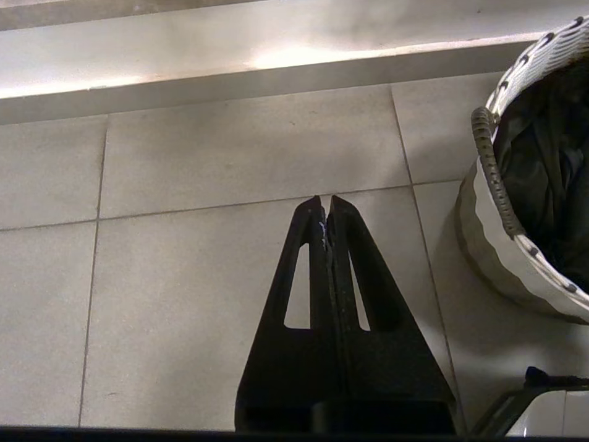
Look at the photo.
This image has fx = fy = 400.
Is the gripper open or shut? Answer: The gripper's fingertips are nearly shut.
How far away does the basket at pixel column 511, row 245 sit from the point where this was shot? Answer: approx. 39.7 cm
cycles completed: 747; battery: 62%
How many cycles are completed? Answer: 747 cycles have been completed.
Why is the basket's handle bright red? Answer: It isn't red; it's grey.
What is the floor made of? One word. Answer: Tiles
